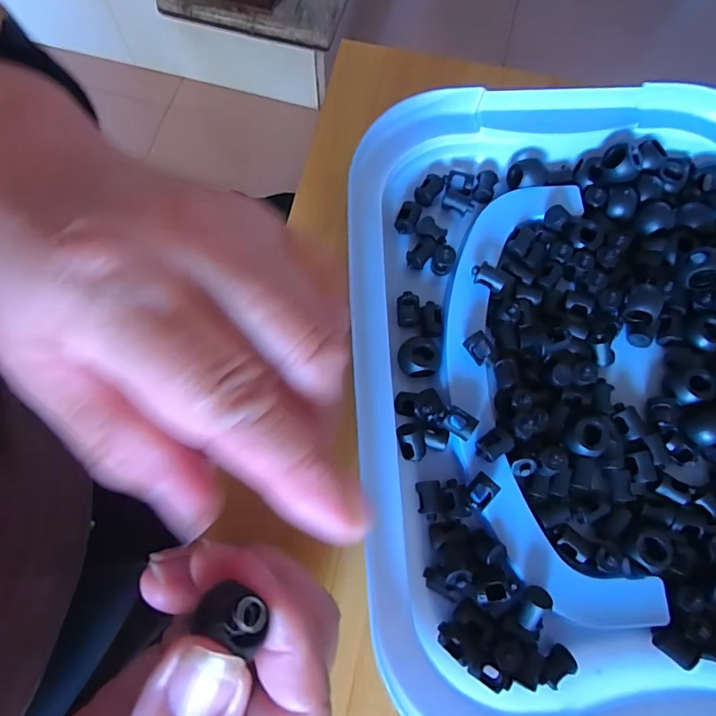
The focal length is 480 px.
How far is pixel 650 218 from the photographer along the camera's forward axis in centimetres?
21.4

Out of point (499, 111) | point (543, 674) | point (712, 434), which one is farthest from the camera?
point (499, 111)

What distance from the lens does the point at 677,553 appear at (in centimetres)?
18.0

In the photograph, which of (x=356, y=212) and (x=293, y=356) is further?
(x=356, y=212)

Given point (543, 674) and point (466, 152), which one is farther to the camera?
point (466, 152)

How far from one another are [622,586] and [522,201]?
6.56 inches

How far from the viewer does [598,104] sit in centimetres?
22.3

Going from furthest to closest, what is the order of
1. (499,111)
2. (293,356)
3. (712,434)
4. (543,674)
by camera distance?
(499,111) > (712,434) > (543,674) > (293,356)

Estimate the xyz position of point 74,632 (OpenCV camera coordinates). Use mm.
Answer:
(-126, 122, 211)

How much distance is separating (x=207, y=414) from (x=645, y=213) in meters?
0.21

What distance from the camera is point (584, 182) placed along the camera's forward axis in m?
0.22

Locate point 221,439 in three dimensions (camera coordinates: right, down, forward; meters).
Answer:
(-0.028, 0.017, 0.098)

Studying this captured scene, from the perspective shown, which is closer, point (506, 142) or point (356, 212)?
point (356, 212)

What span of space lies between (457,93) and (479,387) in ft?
0.44

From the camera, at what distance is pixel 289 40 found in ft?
2.54

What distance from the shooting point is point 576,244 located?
0.21 m

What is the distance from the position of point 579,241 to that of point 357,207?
0.331ft

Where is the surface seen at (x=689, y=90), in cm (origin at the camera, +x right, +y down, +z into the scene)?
(15.1, -12.2, 21.7)

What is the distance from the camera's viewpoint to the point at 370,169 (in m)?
0.21

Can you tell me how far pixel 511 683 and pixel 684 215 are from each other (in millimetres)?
210

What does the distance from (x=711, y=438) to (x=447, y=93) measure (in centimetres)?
18.4

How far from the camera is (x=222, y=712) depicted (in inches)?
4.13

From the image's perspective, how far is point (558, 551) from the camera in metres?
0.18
